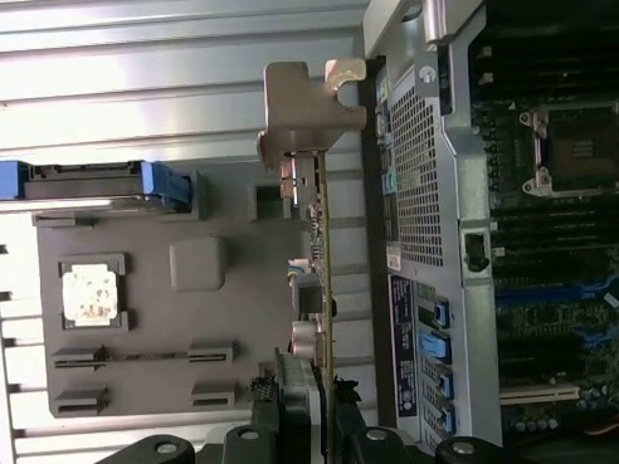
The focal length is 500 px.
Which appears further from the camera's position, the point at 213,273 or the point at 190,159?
the point at 190,159

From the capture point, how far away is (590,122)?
418 mm

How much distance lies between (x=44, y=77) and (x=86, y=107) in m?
0.04

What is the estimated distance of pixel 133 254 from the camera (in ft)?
1.32

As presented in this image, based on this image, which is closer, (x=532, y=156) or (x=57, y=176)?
(x=57, y=176)

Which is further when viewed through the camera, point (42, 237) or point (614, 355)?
point (614, 355)

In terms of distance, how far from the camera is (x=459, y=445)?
0.340 feet

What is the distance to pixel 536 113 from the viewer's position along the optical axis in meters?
0.41

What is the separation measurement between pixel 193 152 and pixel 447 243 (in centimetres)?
23.4

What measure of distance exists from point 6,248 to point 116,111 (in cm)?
14.9

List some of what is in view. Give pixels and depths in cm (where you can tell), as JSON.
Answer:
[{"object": "holder", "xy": [194, 348], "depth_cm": 38.6}, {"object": "gpu", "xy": [322, 259]}]

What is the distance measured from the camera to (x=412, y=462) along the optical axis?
0.313ft

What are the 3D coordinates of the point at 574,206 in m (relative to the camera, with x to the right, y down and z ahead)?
(0.215, -0.020, 0.418)

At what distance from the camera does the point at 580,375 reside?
42.1 centimetres

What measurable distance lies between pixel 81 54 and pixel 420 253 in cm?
32.0

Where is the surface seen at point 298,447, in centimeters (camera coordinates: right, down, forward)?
(-0.3, 5.6, 12.7)

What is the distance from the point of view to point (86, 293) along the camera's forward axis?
1.262 ft

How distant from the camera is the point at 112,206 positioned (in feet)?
0.91
